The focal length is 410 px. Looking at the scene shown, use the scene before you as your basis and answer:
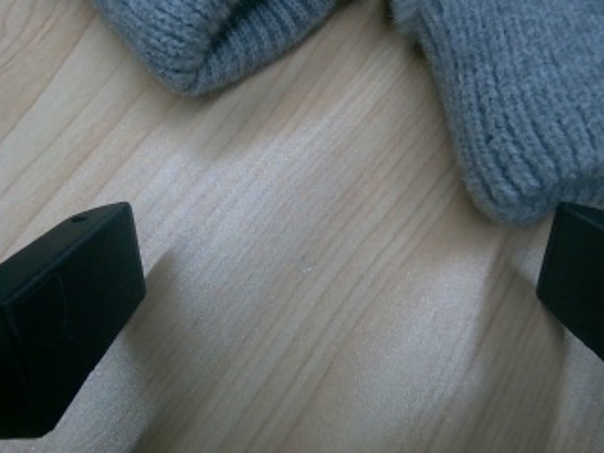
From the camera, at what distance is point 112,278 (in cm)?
7.4

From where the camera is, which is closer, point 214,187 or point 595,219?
point 595,219

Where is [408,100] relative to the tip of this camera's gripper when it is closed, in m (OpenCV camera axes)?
(0.017, -0.038, 0.005)

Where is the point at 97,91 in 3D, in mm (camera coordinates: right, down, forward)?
(-59, -39, 119)

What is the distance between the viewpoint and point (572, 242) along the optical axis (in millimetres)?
75

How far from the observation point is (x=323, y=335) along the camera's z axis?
0.09 metres

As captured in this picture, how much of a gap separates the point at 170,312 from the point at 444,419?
0.210ft

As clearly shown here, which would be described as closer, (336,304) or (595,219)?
(595,219)

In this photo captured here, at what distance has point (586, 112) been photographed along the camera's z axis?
0.09 meters

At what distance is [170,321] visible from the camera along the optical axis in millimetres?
93

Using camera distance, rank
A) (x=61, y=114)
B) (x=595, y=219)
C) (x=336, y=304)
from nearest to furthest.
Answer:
1. (x=595, y=219)
2. (x=336, y=304)
3. (x=61, y=114)

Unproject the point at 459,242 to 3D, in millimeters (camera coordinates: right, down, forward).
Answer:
(39, 4, 99)

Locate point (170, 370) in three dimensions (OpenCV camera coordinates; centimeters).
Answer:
(-2.8, 3.1, 8.9)

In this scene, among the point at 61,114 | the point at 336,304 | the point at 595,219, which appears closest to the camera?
the point at 595,219

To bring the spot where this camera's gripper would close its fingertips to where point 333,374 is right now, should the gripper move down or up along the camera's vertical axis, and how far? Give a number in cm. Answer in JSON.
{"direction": "down", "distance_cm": 3.0}

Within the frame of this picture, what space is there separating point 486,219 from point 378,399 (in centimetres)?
5.1

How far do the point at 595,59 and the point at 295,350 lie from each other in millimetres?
96

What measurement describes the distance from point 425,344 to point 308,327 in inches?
1.04

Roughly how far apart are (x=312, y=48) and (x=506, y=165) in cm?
6.8

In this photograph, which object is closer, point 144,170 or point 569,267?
point 569,267

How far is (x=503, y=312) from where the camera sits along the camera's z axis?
0.09 metres

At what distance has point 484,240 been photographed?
0.326 ft

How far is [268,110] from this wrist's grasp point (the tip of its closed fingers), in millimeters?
41

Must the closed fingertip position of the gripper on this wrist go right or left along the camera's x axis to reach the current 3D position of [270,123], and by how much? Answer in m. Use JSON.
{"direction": "left", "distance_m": 0.022}

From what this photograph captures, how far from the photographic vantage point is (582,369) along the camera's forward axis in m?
0.09

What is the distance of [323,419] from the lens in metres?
0.09

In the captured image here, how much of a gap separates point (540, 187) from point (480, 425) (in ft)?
0.17
